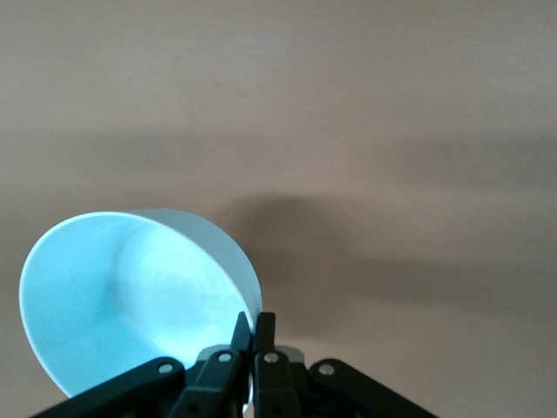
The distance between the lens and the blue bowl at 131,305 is 0.195 m.
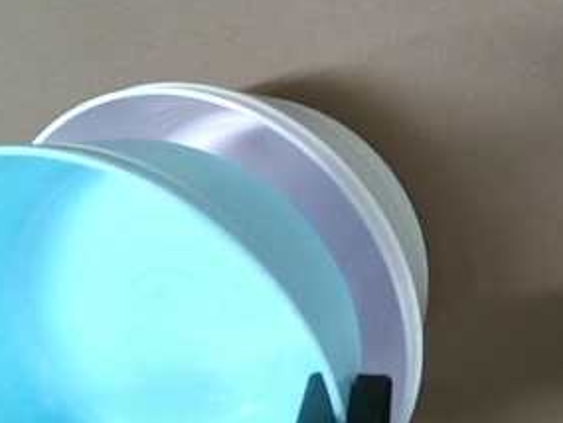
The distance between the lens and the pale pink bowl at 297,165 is 0.217 m.
